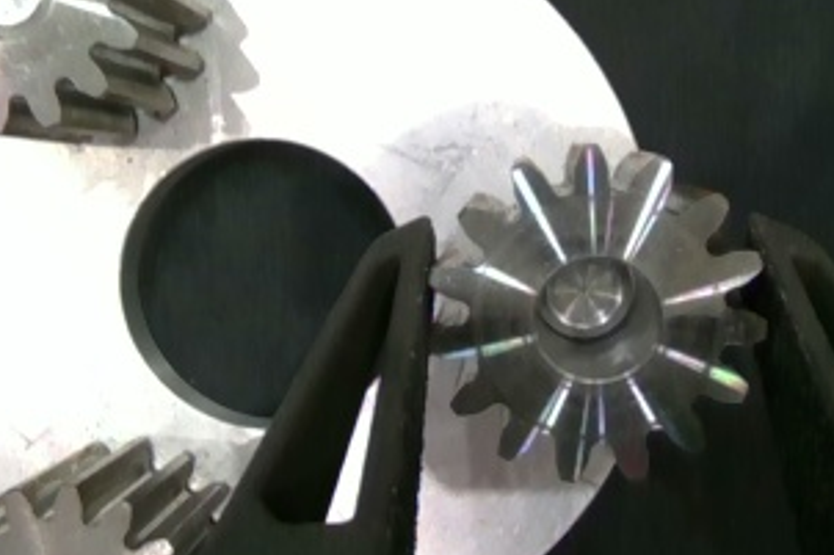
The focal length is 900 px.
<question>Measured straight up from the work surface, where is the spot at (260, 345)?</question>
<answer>0.0 cm</answer>
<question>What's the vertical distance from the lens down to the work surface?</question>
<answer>16.2 cm</answer>
